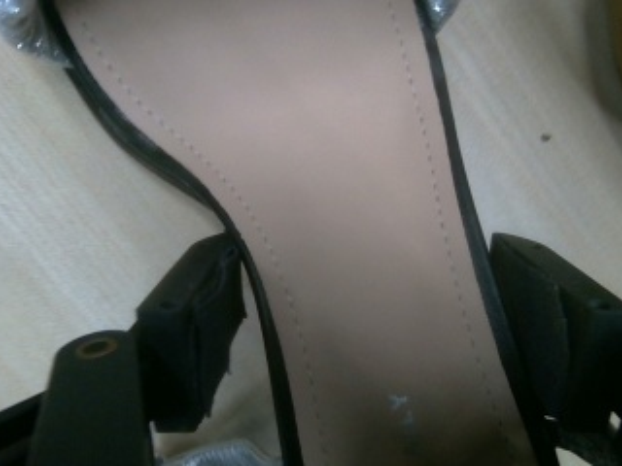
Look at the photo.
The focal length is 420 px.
### Can you estimate how far the black strappy sandal at 350,195 is from pixel 426,265? Answer in inches.
1.1 inches

### Can you estimate how far pixel 552,402 is from pixel 494,197? Answer in inches.
2.4 inches

### Can you estimate how far pixel 566,191 is from pixel 14,57? Answer in inches.
6.0 inches

### Can you estimate how far pixel 88,142 is from pixel 516,70? Answer in inches.
4.6 inches

### Report the depth value at pixel 88,142. Answer in inches.
4.5 inches

### Range to the black strappy sandal at 350,195? Answer in inches.
4.0 inches

### Estimate depth: pixel 426,265. Answer in inches.
3.3 inches

